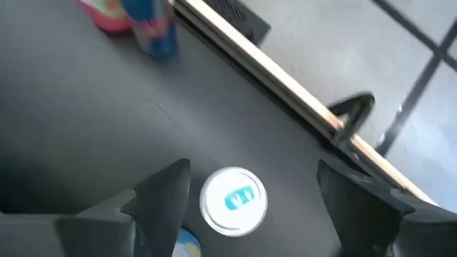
Give the distance from the end effector fingertips to the blue can at (150,13). No need to be exact.
=> 21 cm
